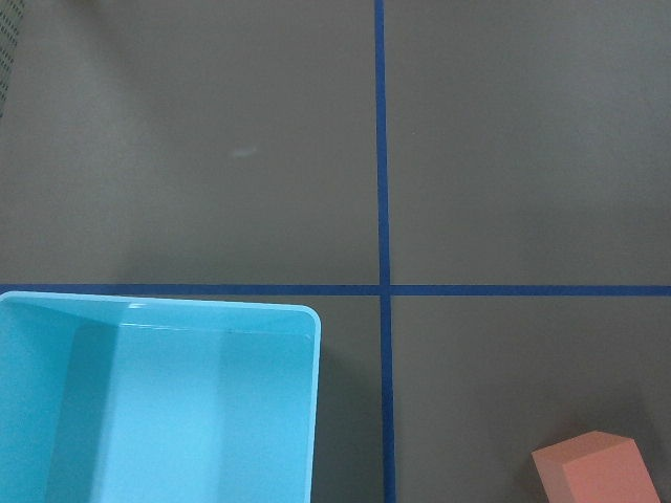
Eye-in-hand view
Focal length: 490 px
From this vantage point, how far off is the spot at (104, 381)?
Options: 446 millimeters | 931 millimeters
446 millimeters
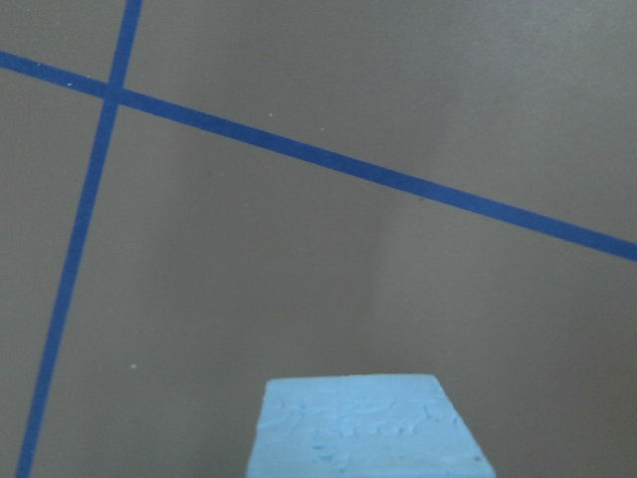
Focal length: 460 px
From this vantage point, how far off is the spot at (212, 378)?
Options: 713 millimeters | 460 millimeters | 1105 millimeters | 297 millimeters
297 millimeters
